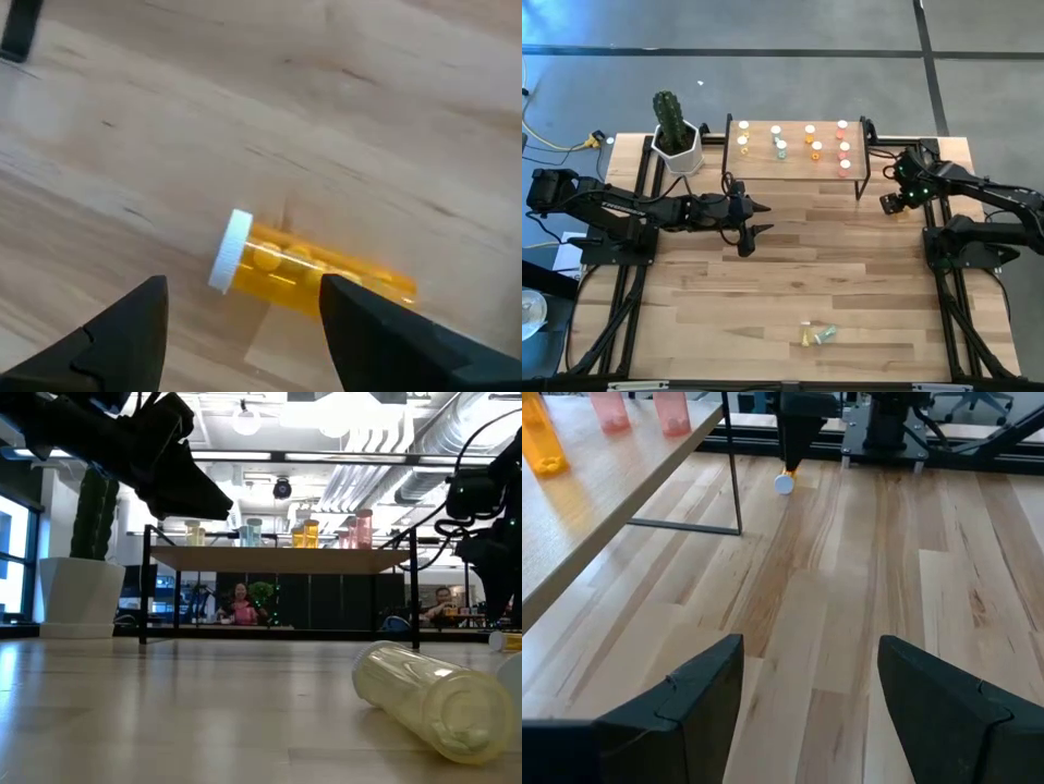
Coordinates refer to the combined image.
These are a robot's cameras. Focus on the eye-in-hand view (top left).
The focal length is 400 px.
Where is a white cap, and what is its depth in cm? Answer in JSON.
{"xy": [233, 250], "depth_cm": 12.3}
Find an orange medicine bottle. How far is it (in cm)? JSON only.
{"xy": [283, 268], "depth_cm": 13.7}
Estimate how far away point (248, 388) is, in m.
0.16
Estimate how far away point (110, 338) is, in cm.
7.0
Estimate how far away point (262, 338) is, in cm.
15.3
